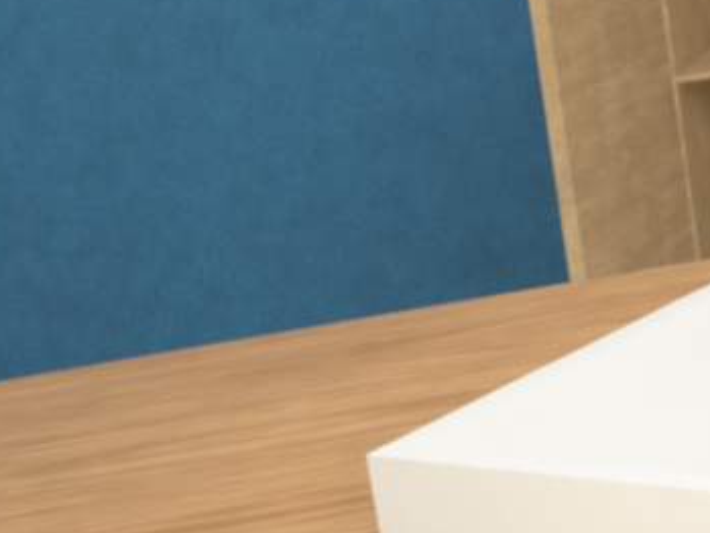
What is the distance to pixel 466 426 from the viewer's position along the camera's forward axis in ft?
1.91

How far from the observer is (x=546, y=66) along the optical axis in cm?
143.9

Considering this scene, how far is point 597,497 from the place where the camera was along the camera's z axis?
50.4 centimetres

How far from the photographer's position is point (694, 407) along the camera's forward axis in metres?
0.68

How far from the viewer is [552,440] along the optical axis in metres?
0.62

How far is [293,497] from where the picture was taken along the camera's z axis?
0.78 meters
